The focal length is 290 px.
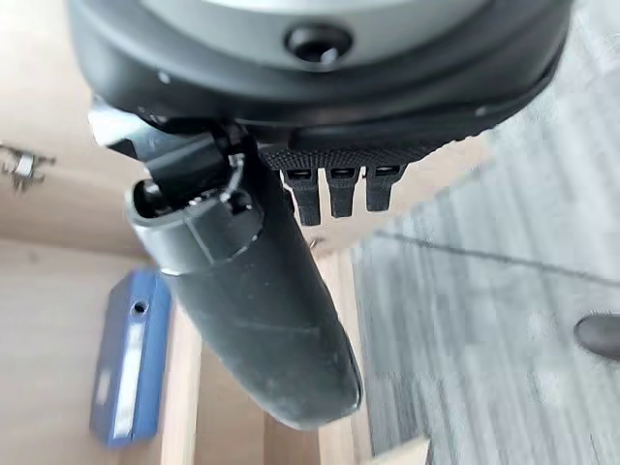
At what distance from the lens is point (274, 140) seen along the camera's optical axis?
6.4 cm

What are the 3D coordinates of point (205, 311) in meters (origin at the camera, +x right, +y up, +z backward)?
(-0.024, -0.016, -0.069)

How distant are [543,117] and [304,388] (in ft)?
2.335

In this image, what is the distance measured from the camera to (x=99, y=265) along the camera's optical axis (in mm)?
678

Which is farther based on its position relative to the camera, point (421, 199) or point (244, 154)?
point (421, 199)

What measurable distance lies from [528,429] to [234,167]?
680 millimetres

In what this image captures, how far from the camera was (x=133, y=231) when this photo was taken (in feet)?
1.915

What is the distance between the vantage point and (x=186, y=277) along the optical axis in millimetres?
64

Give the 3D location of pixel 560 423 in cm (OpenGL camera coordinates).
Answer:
(40.7, -29.5, -47.5)

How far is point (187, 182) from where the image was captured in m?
0.061

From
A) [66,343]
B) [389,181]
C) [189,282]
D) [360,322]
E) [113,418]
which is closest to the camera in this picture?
[189,282]

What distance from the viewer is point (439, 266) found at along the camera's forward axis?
66.7cm

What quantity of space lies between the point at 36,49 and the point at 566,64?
80.1 centimetres

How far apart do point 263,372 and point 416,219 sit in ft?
2.330

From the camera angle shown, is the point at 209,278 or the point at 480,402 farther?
the point at 480,402

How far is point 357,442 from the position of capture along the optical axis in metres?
0.656

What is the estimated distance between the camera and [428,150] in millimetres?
72
